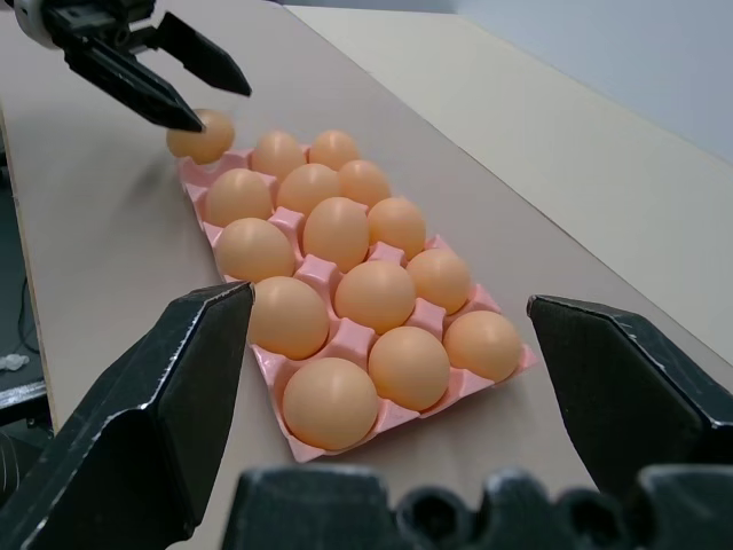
[INFO] depth margin the spot at (163, 269) over the spot at (440, 382): 6.7 cm.
[INFO] the spot at (99, 206) camera distance: 30.7 cm.
[INFO] depth at the spot at (124, 87): 25.2 cm.
[INFO] camera-nearest of the spot at (441, 248) and the spot at (487, 419): The spot at (487, 419).
[INFO] the spot at (57, 45) distance to camera: 25.8 cm.
[INFO] d(the spot at (163, 269), the spot at (441, 248)): 17.4 cm.
[INFO] 3D dist the spot at (440, 382) to the spot at (57, 45): 28.5 cm.
